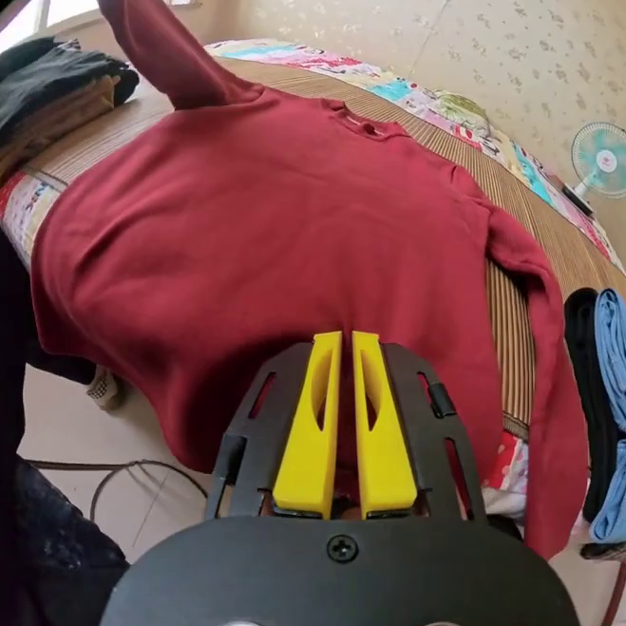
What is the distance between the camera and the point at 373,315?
7.66 inches

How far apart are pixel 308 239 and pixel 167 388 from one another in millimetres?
169

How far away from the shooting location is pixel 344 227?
24.6cm

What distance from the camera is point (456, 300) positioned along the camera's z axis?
21.9 cm

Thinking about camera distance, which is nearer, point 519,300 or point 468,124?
point 519,300

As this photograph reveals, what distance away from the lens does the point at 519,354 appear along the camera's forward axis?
22.7 cm

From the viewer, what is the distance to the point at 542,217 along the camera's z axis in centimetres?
53.7

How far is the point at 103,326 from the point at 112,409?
714 mm

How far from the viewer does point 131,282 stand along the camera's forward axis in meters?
0.188

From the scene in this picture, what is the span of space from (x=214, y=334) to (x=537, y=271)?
331 mm

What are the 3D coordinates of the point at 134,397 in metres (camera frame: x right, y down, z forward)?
(-0.571, 0.247, 0.709)

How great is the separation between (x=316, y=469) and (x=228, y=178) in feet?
0.946

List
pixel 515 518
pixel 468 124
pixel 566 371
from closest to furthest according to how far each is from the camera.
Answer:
pixel 515 518, pixel 566 371, pixel 468 124

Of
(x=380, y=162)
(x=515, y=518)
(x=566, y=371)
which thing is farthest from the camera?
(x=380, y=162)

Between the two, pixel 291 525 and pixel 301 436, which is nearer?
pixel 291 525

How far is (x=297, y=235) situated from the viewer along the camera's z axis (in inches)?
9.04

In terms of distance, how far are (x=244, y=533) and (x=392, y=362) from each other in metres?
0.076

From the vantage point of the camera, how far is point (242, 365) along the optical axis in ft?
0.575

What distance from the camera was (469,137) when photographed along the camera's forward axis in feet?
2.555

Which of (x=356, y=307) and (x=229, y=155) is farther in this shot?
(x=229, y=155)

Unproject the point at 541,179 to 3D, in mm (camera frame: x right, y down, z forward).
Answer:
(1008, -652, 841)

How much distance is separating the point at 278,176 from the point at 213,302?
18.2 centimetres

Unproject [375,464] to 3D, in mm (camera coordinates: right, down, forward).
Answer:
(16, 40, 62)
